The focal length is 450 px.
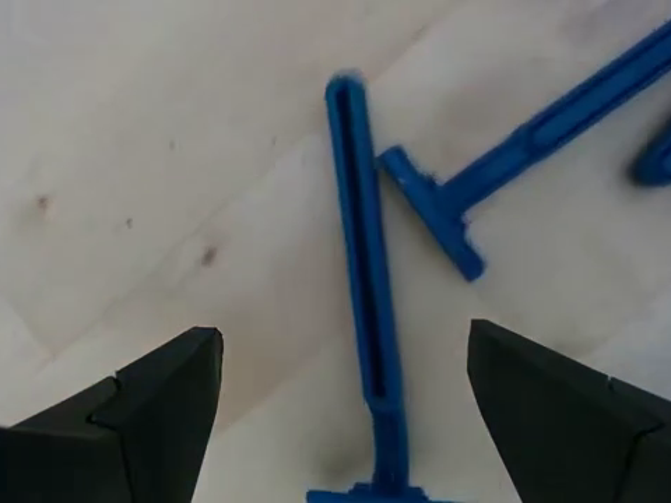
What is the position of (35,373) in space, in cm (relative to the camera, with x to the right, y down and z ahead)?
(-8.8, 3.6, 12.6)

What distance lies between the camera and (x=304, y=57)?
0.128 metres

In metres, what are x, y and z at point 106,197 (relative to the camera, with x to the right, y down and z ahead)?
(-0.066, -0.016, 0.127)

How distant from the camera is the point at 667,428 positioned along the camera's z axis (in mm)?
62

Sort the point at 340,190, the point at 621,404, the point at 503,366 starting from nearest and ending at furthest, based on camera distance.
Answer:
1. the point at 621,404
2. the point at 503,366
3. the point at 340,190

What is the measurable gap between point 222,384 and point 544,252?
0.319ft

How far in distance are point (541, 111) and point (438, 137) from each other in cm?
2.9

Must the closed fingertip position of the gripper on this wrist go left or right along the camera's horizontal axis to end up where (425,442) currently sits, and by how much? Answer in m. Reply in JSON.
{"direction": "right", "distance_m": 0.023}

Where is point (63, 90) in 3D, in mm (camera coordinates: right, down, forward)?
(-80, -47, 127)

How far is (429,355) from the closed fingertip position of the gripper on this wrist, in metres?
0.032

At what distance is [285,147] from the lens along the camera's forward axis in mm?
128

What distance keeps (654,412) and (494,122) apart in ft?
0.281

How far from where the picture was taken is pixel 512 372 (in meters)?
0.088

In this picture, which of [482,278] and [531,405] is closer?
[531,405]

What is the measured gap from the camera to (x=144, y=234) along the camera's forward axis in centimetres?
12.7

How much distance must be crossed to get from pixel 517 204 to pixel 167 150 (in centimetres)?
10.0

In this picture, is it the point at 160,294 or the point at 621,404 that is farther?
the point at 160,294

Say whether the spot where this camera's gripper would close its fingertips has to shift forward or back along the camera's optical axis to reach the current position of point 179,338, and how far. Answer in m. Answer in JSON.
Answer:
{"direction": "back", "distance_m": 0.021}

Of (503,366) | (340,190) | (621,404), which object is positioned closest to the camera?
(621,404)

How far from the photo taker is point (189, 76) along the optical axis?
0.127 meters

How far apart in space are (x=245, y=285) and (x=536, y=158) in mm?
85

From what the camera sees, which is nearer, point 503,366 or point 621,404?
point 621,404

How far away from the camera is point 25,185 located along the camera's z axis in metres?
0.126

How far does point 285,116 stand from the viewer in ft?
0.419

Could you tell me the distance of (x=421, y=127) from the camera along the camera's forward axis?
128mm

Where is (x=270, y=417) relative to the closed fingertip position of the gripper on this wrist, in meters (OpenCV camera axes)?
(-0.020, 0.027, 0.017)
